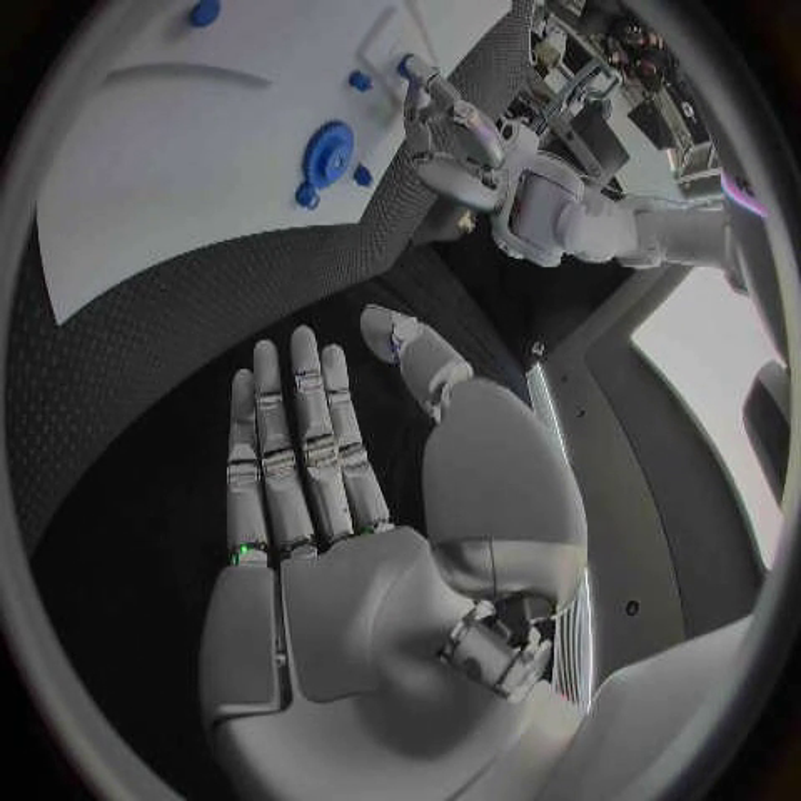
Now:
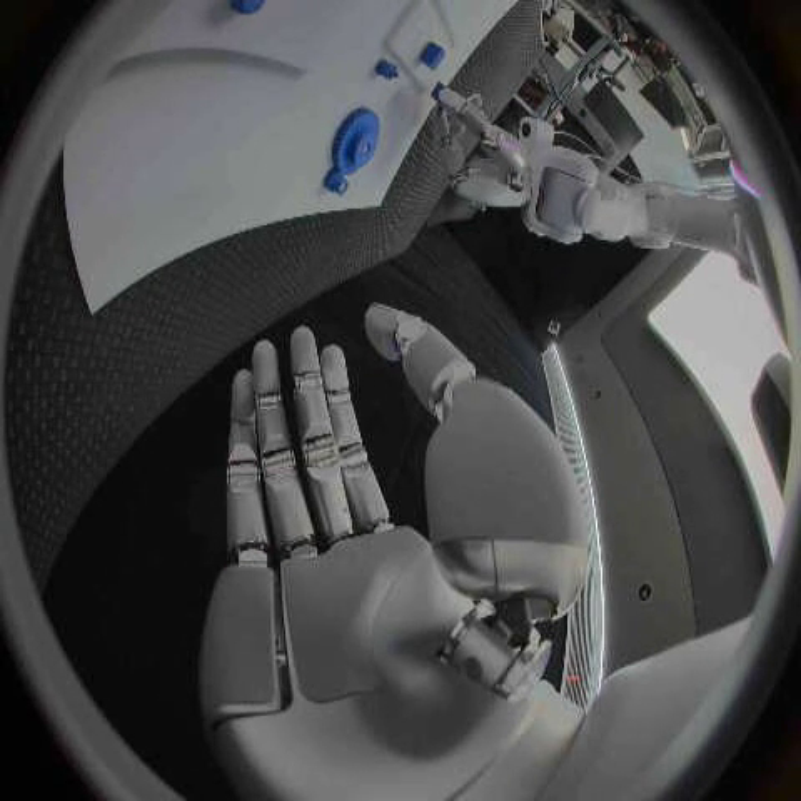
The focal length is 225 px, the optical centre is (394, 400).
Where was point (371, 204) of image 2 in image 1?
[346, 220]
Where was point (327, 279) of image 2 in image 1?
[304, 295]
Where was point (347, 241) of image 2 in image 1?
[324, 257]
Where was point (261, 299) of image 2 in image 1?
[231, 314]
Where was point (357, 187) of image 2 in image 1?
[330, 203]
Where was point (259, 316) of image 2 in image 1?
[230, 331]
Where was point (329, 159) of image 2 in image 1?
[300, 173]
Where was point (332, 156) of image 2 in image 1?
[303, 169]
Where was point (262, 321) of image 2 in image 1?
[234, 336]
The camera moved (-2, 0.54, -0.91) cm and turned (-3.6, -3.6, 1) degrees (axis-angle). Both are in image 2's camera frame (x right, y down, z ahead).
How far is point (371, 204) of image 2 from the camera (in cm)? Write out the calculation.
In image 1: (346, 220)
Lens distortion: too large to triangulate
Depth ≈ 30.0 cm
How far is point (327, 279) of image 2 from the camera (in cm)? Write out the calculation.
In image 1: (304, 295)
Lens distortion: too large to triangulate
Depth ≈ 36.4 cm
